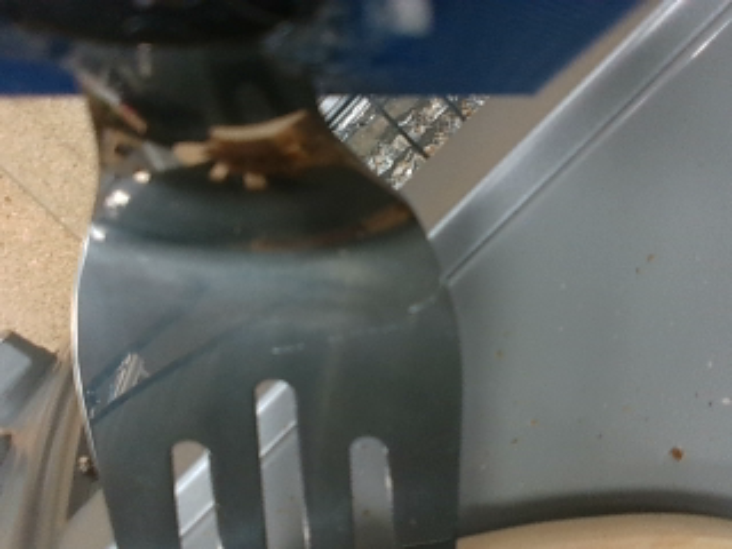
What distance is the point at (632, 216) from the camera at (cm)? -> 13.7
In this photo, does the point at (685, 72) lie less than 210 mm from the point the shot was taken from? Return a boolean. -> True
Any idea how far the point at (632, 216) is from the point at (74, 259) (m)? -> 0.324
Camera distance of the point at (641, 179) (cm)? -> 13.6
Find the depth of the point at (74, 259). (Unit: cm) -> 38.1
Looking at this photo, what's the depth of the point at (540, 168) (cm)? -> 13.5
